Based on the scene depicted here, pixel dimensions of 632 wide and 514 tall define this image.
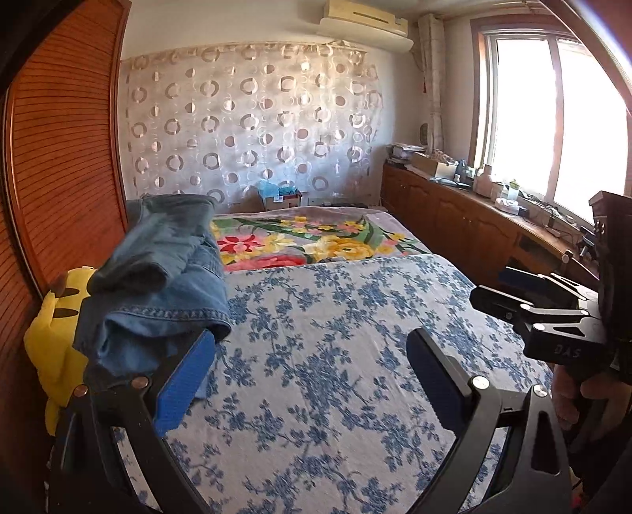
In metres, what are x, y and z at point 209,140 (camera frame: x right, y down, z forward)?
(-0.830, -1.034, 1.688)

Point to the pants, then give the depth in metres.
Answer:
[165,269], 0.186 metres

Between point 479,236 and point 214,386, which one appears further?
point 479,236

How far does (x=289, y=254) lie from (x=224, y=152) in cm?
130.6

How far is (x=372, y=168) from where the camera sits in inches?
84.71

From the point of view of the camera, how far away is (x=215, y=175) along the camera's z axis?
1.855 meters

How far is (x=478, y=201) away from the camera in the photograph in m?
1.250

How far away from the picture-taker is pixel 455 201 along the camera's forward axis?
1429 millimetres

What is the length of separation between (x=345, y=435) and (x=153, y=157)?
2.234m

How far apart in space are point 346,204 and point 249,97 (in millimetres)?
1313

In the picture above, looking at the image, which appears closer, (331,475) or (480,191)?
(331,475)

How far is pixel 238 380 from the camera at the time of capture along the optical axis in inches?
9.94

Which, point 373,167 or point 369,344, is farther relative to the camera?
point 373,167

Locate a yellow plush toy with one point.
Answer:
(59, 315)

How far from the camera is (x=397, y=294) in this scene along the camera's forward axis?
0.400 metres

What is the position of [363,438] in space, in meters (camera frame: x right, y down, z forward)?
(0.054, 0.174, 0.197)

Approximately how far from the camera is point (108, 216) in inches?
31.52

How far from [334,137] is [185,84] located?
1.382 metres

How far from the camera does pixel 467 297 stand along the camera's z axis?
0.395m

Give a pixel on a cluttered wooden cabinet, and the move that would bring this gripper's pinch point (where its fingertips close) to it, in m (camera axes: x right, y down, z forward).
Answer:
(454, 209), offset (1.000, -0.426, 1.316)
